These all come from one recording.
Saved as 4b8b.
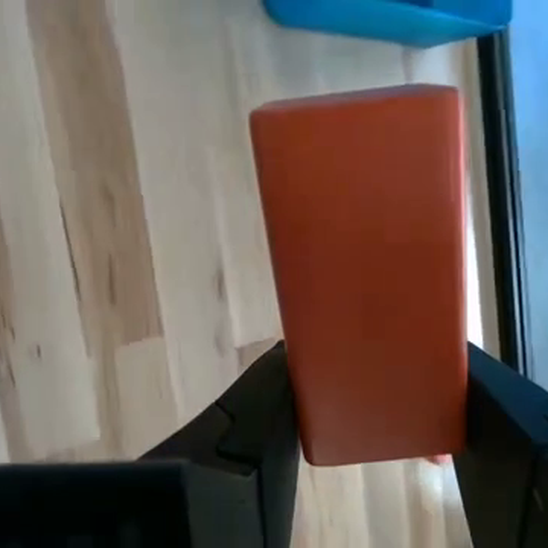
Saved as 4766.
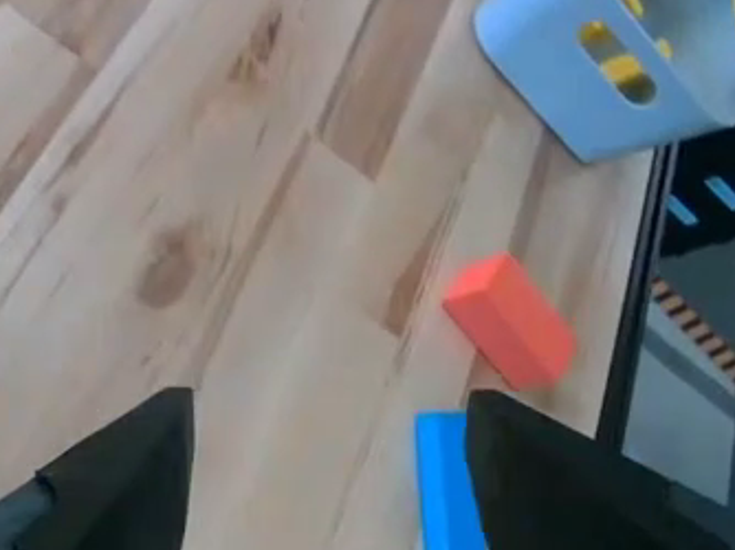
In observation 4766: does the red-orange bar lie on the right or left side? Right
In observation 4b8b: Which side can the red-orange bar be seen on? Right
